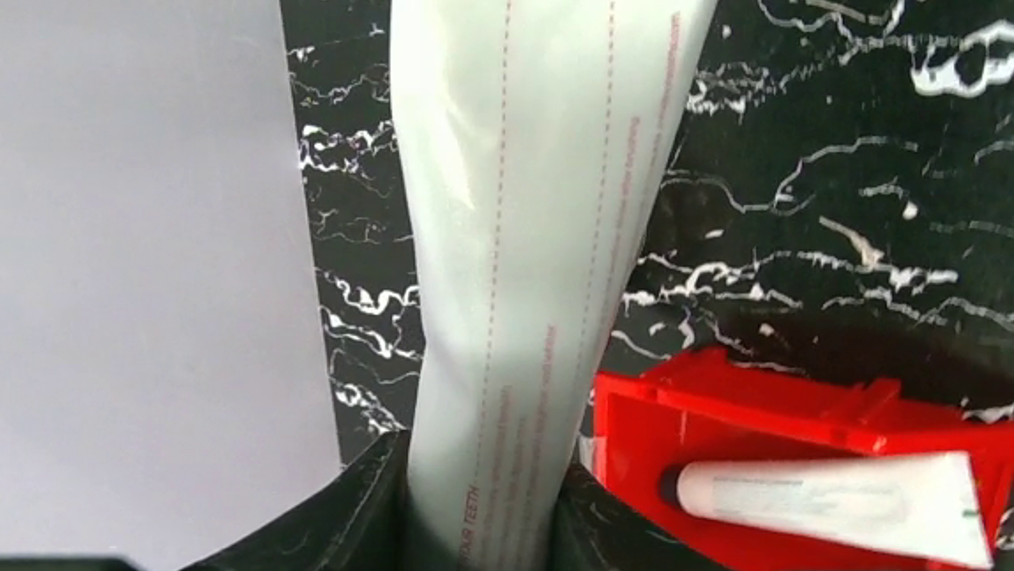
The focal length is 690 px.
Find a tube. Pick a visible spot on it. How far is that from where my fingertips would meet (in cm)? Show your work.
Where the fingertips would meet: at (470, 446), depth: about 14.9 cm
Tube: at (891, 504), depth: about 30.2 cm
Ahead = object depth - fingertip depth = 30.2 - 14.9 = 15.3 cm
Right of the fingertips: about 18.4 cm
Down from the fingertips: about 4.6 cm
Straight-line distance = sqrt(ahead^2 + right^2 + down^2) = sqrt(15.3^2 + 18.4^2 + 4.6^2) = 24.4 cm
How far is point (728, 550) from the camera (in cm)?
39.1
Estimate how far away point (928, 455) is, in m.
0.29
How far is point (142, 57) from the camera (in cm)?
52.8
